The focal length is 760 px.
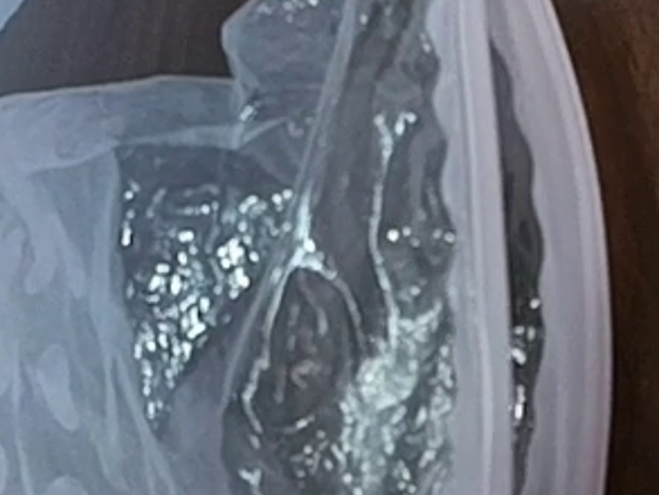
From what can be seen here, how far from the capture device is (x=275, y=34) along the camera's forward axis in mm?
183

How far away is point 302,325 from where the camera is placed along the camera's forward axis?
0.463ft

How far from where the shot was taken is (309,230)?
5.67 inches

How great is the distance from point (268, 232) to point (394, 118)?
1.63 inches

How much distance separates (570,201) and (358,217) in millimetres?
41

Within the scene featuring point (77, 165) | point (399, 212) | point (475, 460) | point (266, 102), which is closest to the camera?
point (475, 460)

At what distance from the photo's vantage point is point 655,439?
99mm

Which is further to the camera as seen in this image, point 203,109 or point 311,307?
point 203,109

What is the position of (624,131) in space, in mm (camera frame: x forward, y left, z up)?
(116, -47, 20)

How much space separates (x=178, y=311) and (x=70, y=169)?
0.07 meters

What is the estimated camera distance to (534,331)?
10.2cm

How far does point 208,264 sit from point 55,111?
0.09 meters

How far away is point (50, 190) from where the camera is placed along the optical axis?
21.6cm

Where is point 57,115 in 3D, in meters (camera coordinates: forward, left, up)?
(0.223, 0.084, 0.042)

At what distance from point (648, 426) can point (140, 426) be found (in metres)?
0.12

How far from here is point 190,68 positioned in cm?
23.0

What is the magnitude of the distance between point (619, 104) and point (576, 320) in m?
0.04

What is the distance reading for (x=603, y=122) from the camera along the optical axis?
0.391 feet

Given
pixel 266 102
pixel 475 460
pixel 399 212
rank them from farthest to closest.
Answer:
pixel 266 102 > pixel 399 212 > pixel 475 460

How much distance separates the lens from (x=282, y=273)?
0.15m

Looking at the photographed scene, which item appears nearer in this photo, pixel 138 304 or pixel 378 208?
pixel 378 208

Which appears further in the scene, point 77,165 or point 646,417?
point 77,165

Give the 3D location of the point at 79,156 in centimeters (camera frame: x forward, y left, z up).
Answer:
(21.0, 7.2, 2.7)
